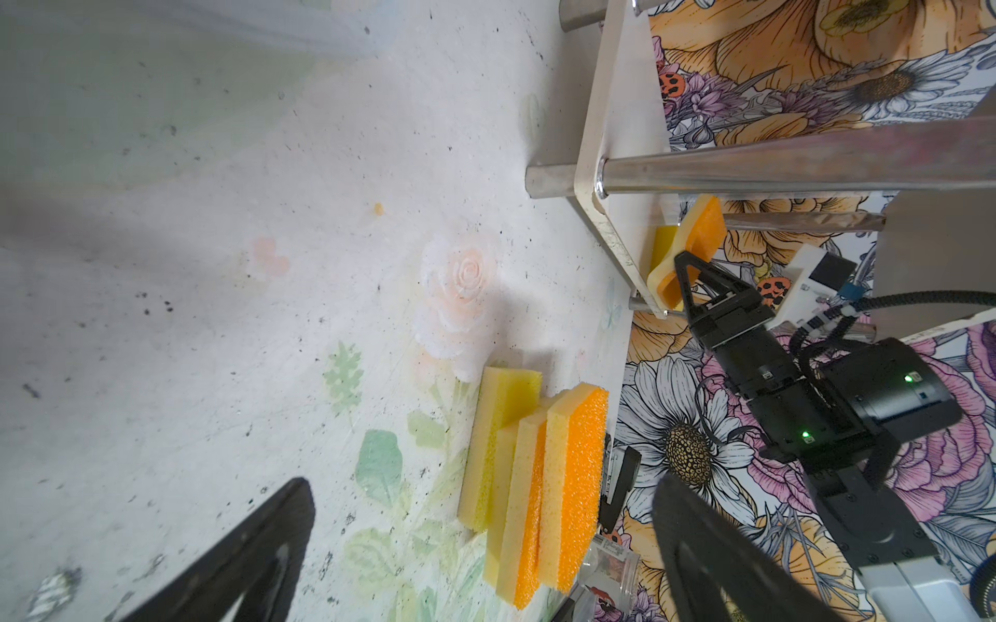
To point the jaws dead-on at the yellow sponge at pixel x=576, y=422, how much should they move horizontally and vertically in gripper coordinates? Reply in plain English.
It's 5.6cm to the right and 7.7cm down.
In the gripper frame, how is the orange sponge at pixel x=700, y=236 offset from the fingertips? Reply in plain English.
The gripper should go 24.4cm to the right, 3.0cm down and 32.6cm forward.
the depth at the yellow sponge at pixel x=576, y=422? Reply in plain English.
Depth: 22.3cm.
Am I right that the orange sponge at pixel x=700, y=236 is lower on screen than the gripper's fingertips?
No.
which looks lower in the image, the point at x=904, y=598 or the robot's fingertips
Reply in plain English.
The point at x=904, y=598 is lower in the image.
